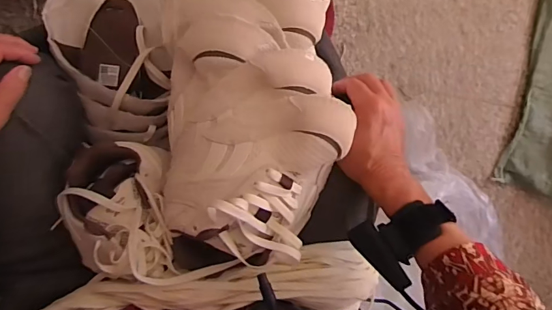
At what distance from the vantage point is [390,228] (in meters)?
0.42

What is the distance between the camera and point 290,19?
375mm

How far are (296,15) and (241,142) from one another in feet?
0.41

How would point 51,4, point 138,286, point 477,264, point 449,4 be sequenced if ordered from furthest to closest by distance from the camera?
point 449,4
point 51,4
point 138,286
point 477,264

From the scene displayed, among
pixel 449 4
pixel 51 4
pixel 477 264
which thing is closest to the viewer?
pixel 477 264

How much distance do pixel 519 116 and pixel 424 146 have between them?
0.901 ft

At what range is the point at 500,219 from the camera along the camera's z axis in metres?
1.01

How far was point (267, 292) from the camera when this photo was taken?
384 mm

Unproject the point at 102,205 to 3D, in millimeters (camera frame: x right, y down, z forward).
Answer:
(-170, 49, 392)

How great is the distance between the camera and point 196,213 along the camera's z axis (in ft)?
1.22

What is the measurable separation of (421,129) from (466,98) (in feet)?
0.64

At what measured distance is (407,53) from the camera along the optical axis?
0.92 meters

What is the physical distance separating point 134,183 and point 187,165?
0.07 m

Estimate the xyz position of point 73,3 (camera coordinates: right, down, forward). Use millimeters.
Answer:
(-240, -180, 462)

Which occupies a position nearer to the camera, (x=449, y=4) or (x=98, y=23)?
(x=98, y=23)

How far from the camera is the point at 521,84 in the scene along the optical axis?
0.97m

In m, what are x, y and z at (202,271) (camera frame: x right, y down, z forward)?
(-0.075, 0.118, 0.419)

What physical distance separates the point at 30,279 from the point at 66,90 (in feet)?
0.67

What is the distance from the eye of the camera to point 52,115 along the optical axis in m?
0.40

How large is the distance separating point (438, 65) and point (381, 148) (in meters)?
0.60

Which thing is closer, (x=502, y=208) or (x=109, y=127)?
(x=109, y=127)

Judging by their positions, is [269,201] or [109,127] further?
[109,127]

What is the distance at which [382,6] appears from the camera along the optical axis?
893 millimetres
